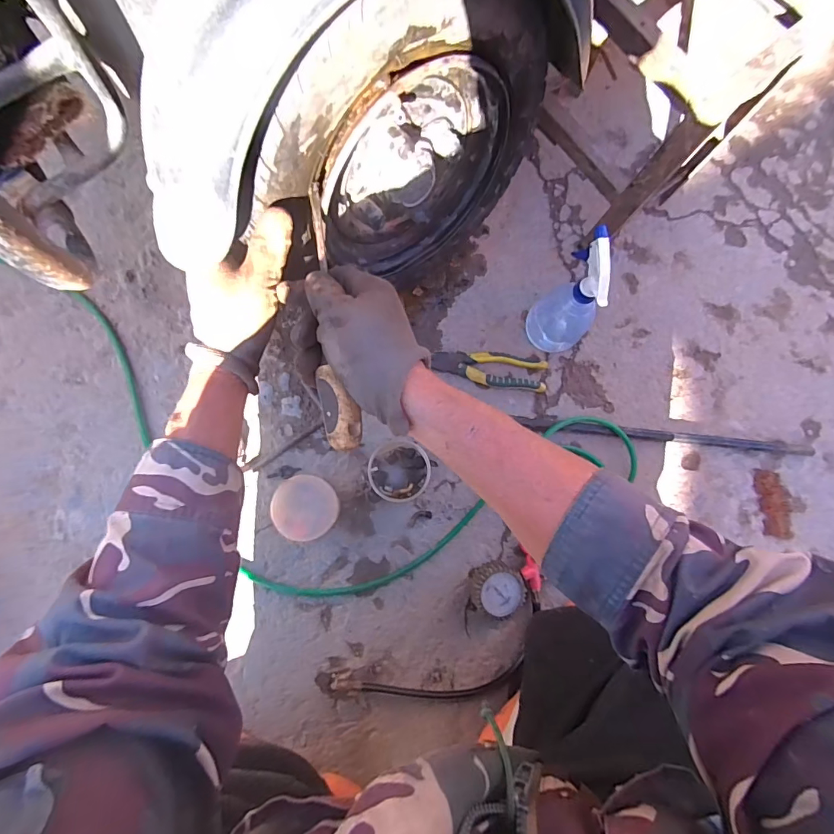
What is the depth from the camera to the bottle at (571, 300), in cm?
60.9
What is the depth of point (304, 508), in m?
0.574
